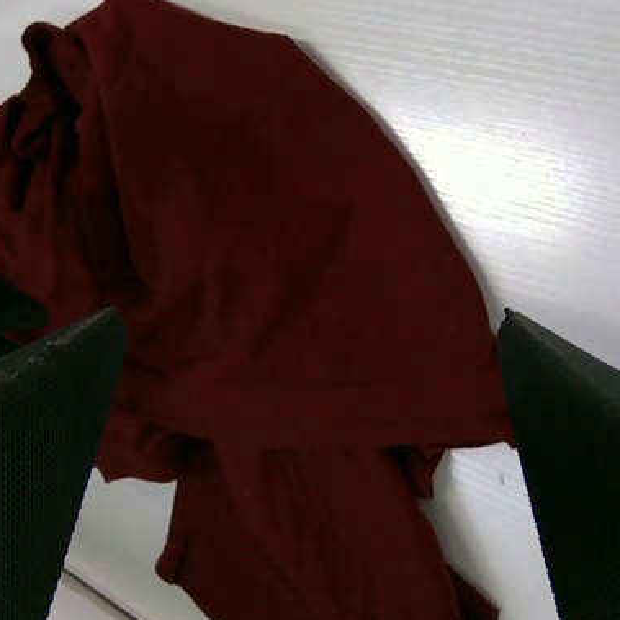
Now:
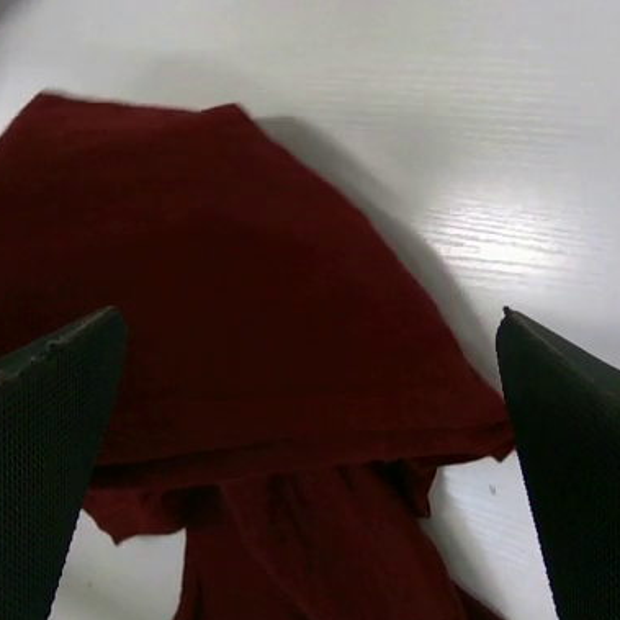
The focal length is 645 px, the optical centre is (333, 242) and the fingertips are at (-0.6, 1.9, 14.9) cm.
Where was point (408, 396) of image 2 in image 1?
[426, 381]
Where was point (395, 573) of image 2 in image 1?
[389, 553]
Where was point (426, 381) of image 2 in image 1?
[447, 367]
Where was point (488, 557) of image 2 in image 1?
[487, 543]
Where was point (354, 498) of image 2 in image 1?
[353, 472]
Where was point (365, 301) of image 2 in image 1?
[394, 275]
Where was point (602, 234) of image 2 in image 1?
out of view
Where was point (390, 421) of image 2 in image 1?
[403, 407]
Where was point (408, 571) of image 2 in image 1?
[403, 553]
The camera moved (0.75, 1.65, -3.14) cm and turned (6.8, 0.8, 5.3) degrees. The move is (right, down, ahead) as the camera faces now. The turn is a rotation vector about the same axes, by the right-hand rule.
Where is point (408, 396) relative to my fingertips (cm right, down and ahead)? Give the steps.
Match in image 1: (426, 381)
Lens distortion: small
Corrected for the turn = (426, 381) rotated by (-6.8, -0.8, -5.3) degrees = (436, 454)
Disparity in y = 454 − 396 = 58 px
Pixels from centre = 454 − 242 = 212 px
Depth = (focal length × move down − pixels from centre × move ahead) / disparity = (645 × 1.65 − 212 × (-3.14)) / 58 = (1064.25 − (-665.68)) / 58 = 1729.93 / 58 = 29.8 cm
Right of the camera = (x − centre x) × depth / focal length = (408 − 333) × 29.8 / 645 = 3.5 cm
Down from the camera = (y − centre y) × depth / focal length = (396 − 242) × 29.8 / 645 = 7.1 cm
Offset = (right, down, depth) − fingertips = (3.5, 7.1, 29.8) − (-0.6, 1.9, 14.9) = (4.1, 5.2, 14.9) cm
Is that point where the fingertips would close? no
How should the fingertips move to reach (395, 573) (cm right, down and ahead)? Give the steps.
Match in image 1: (389, 553)
Lens distortion: small
Corrected for the turn = (389, 553) rotated by (-6.8, -0.8, -5.3) degrees = (417, 646)
Disparity in y = 646 − 573 = 73 px
Pixels from centre = 646 − 242 = 404 px
Depth = (focal length × move down − pixels from centre × move ahead) / disparity = (645 × 1.65 − 404 × (-3.14)) / 73 = (1064.25 − (-1268.56)) / 73 = 2332.81 / 73 = 32.0 cm
Right of the camera ≈ 3.1 cm
Down from the camera ≈ 16.7 cm
Offset = (right, down, depth) − fingertips = (3.1, 16.7, 32.0) − (-0.6, 1.9, 14.9) = (3.7, 14.8, 17.1) cm
Is that point where the fingertips would close? no
